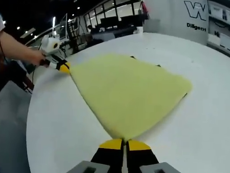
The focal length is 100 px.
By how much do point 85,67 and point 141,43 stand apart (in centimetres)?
38.4

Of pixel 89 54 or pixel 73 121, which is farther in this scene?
pixel 89 54

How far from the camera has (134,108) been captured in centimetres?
15.8

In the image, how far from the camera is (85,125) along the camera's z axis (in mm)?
160

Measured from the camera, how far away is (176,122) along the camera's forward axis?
12.5cm

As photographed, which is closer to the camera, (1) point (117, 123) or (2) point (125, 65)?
(1) point (117, 123)

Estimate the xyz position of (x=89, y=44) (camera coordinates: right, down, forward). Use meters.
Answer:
(-0.810, -1.322, 2.782)

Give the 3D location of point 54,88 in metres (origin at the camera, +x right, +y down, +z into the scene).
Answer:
(-0.225, 0.004, 0.302)

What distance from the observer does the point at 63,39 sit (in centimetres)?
68.4

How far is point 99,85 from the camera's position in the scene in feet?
0.79

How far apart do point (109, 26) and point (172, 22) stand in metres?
1.80

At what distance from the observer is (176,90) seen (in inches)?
6.67

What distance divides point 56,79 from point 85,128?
322mm

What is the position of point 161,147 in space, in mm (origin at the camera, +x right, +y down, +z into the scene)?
(64, 85, 103)

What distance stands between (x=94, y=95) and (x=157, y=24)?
239.8cm

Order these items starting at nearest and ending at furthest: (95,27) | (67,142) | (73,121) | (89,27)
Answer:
(67,142) → (73,121) → (95,27) → (89,27)

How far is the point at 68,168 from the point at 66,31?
2.775 feet

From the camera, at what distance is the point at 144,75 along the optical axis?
0.773 feet

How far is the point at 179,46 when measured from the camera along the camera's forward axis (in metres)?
0.44

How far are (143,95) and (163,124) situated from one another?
0.220 feet

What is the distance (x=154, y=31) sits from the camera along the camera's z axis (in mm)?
1932

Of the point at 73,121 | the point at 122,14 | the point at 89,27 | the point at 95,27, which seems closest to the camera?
the point at 73,121

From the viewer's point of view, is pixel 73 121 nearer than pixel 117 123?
No
